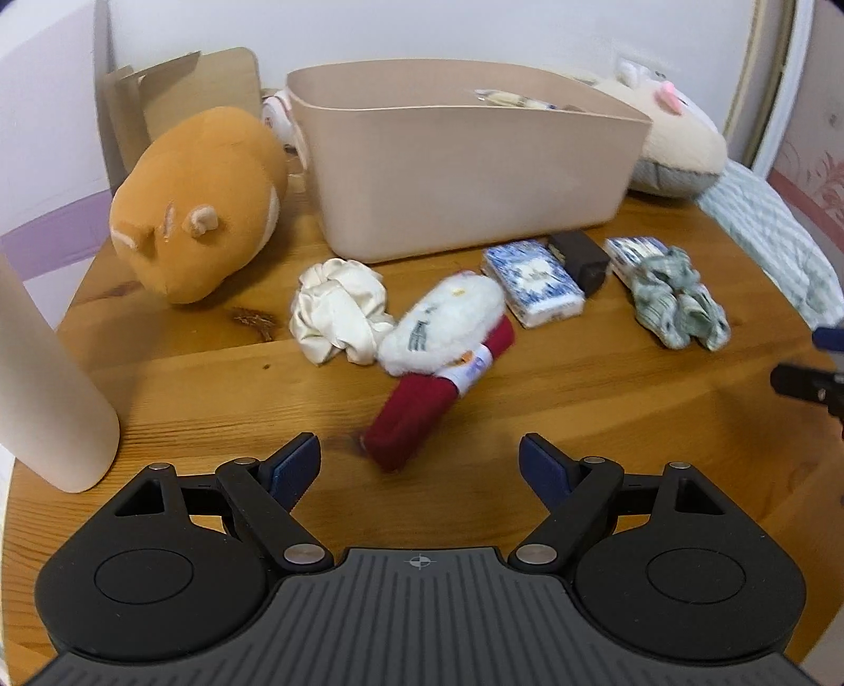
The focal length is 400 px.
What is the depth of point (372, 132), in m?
0.189
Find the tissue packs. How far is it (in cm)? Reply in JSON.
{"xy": [536, 282], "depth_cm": 24.9}
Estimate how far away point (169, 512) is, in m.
0.068
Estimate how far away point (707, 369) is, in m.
0.232
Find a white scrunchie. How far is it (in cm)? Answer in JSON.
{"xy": [332, 312], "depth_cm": 19.3}
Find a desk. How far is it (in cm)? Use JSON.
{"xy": [606, 400], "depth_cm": 21.2}
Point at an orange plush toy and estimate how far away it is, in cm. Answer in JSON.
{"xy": [200, 194], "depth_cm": 18.9}
